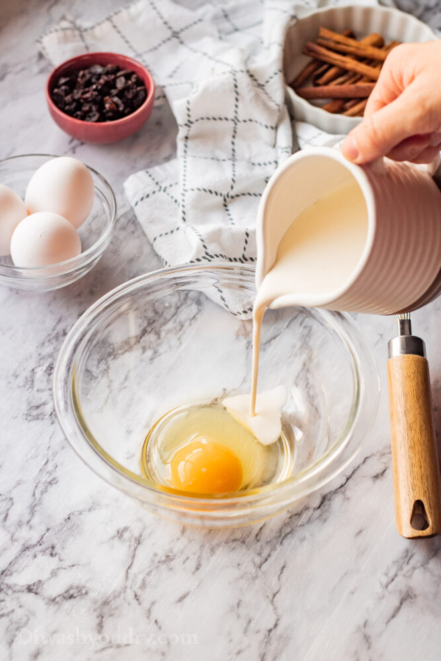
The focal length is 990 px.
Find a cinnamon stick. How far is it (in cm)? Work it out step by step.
Pixel: (337, 91)
Endpoints: (297, 92), (373, 88)
Size in pixels = sqrt((373 - 297)**2 + (92 - 88)**2) = 76 px
Physical size ~ 5.9 cm
Distance = focal length * physical size / size in pixels = 990 * 5.9 / 76 = 76.9 cm
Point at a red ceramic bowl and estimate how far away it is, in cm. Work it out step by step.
Pixel: (101, 127)
Endpoints: (47, 100), (153, 100)
Size in pixels = 153 - 47 = 106 px
Physical size ~ 7.9 cm
Distance = focal length * physical size / size in pixels = 990 * 7.9 / 106 = 73.8 cm
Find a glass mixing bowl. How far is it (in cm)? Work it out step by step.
Pixel: (204, 367)
Endpoints: (56, 367), (376, 398)
Size in pixels = sqrt((376 - 56)**2 + (398 - 367)**2) = 321 px
Physical size ~ 20.9 cm
Distance = focal length * physical size / size in pixels = 990 * 20.9 / 321 = 64.5 cm
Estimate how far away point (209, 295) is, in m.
0.665
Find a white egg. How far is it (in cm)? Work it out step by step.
Pixel: (61, 190)
Endpoints: (29, 182), (92, 197)
Size in pixels = sqrt((92 - 29)**2 + (197 - 182)**2) = 65 px
Physical size ~ 4.5 cm
Distance = focal length * physical size / size in pixels = 990 * 4.5 / 65 = 68.5 cm
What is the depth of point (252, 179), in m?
0.736
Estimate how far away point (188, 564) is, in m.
0.596
